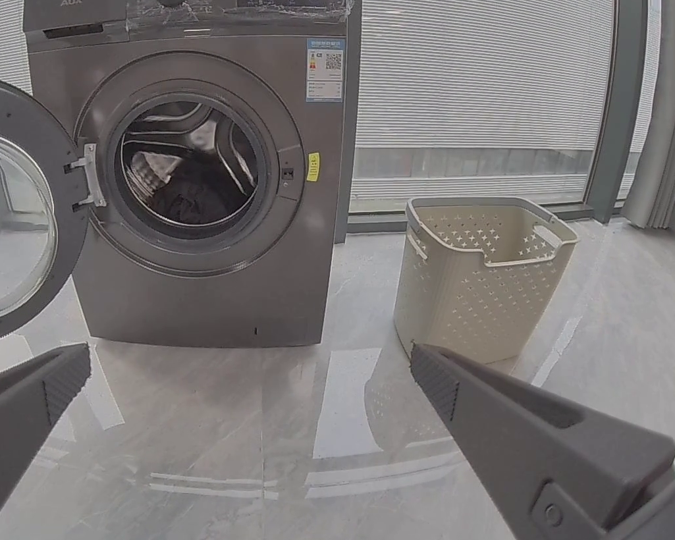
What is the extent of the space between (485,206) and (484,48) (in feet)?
2.31

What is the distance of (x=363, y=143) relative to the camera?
1.23m

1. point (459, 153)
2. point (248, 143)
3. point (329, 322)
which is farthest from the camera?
point (459, 153)

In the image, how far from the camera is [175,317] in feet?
2.44

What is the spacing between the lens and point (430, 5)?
0.98 metres

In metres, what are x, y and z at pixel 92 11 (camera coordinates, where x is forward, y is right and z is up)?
(0.344, -0.378, 0.402)

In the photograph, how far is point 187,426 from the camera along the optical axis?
653 mm

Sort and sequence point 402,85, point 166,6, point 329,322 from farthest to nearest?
point 402,85, point 329,322, point 166,6

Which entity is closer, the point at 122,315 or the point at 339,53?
the point at 339,53

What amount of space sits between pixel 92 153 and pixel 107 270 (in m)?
0.27

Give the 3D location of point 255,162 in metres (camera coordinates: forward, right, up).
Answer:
(0.635, -0.157, 0.207)

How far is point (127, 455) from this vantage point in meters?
0.57

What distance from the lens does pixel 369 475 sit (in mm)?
643

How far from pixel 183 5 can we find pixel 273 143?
284 millimetres

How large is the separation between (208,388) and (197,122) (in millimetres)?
578

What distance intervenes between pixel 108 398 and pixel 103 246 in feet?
1.12

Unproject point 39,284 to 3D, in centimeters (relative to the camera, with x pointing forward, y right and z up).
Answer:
(46.0, -50.3, -5.7)

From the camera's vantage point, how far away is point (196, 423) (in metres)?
0.67

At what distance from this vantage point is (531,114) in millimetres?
1348

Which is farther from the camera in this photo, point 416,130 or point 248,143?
point 416,130

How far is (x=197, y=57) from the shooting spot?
0.45m

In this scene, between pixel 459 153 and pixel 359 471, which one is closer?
pixel 359 471

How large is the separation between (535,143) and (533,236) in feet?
2.65
